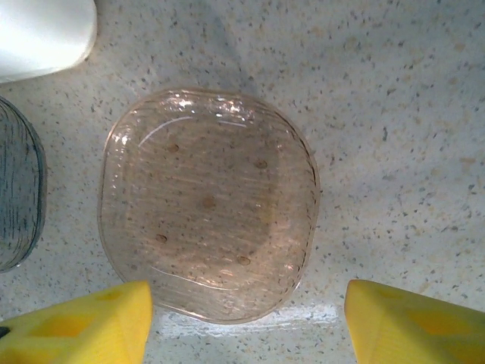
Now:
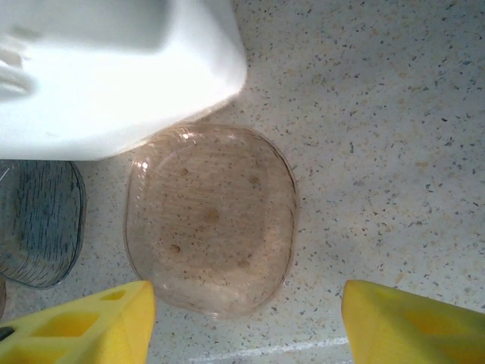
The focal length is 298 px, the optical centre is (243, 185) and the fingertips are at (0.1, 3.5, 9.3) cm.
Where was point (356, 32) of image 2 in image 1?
out of view
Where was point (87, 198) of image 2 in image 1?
[50, 170]
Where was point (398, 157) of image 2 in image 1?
[440, 150]
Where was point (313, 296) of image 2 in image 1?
[322, 300]
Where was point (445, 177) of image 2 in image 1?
out of view
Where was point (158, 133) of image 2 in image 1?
[143, 99]
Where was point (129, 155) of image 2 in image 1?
[105, 123]
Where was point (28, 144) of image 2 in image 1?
out of view
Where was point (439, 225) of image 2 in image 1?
[477, 232]
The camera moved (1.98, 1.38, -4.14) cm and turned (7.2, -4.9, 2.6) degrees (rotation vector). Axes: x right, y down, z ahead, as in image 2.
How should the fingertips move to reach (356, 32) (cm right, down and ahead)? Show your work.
Same point in image 1: out of view, so can't triangulate
Depth ≈ 20.6 cm
Right of the camera ≈ 7.9 cm
Down from the camera ≈ -10.7 cm
Offset = (right, down, depth) − fingertips = (7.9, -10.7, 20.6) − (0.1, 3.5, 9.3) = (7.8, -14.2, 11.3) cm
Between the fingers? no
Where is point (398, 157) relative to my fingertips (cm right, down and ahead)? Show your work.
Same point in image 1: (440, 150)
Lens distortion: small
With the camera's turn undone = (440, 150) rotated by (-7.2, 4.9, -2.6) degrees = (476, 177)
Shift in x = 476 − 398 = 78 px
Pixels from centre = 476 − 243 = 233 px
Depth = (focal length × move right − pixels from centre × move ahead) / shift = (298 × 1.98 − 233 × (-4.14)) / 78 = (590.04 − (-964.62)) / 78 = 1554.66 / 78 = 19.9 cm
Right of the camera = (x − centre x) × depth / focal length = (398 − 243) × 19.9 / 298 = 10.4 cm
Down from the camera = (y − centre y) × depth / focal length = (157 − 185) × 19.9 / 298 = -1.9 cm
Offset = (right, down, depth) − fingertips = (10.4, -1.9, 19.9) − (0.1, 3.5, 9.3) = (10.3, -5.4, 10.6) cm
Between the fingers? no
